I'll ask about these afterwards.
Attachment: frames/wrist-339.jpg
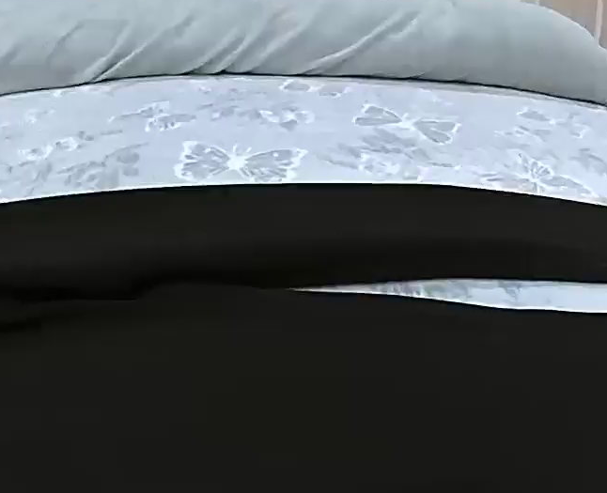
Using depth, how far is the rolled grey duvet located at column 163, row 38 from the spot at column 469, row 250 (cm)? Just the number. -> 68.2
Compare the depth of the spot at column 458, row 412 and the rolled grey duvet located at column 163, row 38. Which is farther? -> rolled grey duvet located at column 163, row 38
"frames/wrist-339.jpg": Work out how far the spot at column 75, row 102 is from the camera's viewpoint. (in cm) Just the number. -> 80.1
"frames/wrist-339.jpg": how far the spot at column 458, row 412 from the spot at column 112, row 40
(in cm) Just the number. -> 83.7
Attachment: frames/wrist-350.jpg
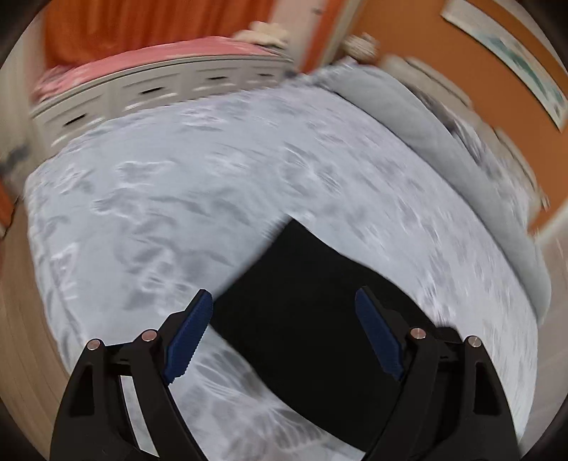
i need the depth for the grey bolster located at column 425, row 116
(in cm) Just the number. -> 73.3
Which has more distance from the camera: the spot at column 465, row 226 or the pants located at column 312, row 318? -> spot at column 465, row 226
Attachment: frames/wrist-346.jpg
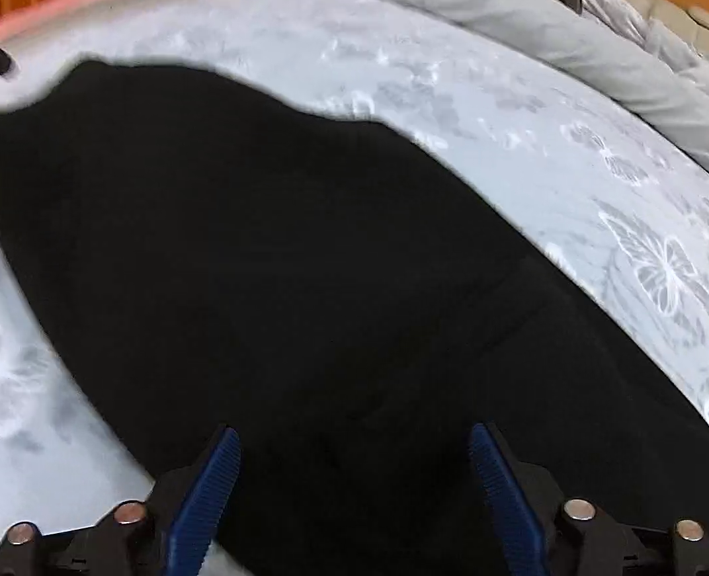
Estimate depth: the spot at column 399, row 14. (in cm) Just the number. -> 73.6
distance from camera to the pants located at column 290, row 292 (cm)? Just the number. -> 16.4
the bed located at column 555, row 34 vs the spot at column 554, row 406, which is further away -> bed located at column 555, row 34
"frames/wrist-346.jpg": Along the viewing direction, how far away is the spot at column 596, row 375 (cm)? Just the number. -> 15.3
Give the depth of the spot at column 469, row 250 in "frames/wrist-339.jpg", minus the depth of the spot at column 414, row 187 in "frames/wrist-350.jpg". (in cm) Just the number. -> -9.9
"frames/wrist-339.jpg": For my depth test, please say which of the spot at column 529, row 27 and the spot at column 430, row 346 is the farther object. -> spot at column 529, row 27
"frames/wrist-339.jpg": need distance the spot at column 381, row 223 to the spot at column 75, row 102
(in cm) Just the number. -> 57.9
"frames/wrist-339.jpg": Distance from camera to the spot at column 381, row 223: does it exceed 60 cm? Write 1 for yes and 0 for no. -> 0
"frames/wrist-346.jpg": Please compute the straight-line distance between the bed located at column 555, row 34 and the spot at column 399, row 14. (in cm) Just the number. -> 33.8
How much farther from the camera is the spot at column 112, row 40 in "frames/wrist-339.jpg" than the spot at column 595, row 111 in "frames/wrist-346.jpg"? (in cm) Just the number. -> 35.5
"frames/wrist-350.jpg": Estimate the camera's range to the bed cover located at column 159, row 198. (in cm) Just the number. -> 26.2
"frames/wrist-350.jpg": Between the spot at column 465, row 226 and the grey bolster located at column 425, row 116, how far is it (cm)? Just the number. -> 54.0
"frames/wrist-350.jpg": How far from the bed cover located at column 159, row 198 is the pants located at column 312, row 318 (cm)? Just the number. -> 24.9
